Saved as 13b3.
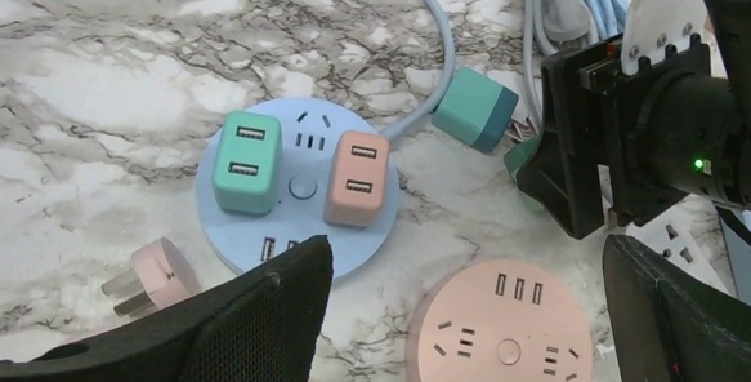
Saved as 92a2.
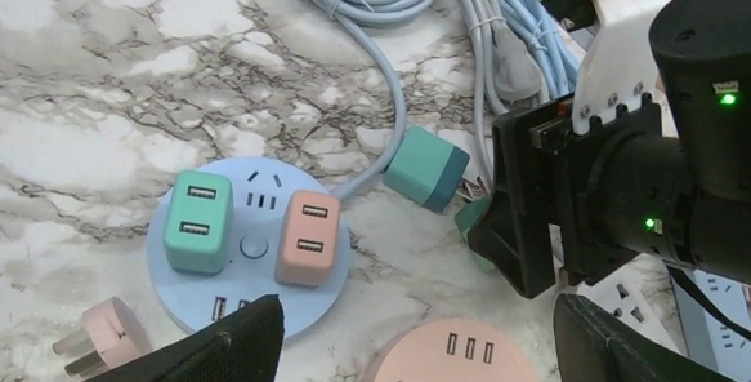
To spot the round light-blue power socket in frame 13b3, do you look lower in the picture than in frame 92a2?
No.
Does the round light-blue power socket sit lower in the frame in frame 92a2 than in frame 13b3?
Yes.
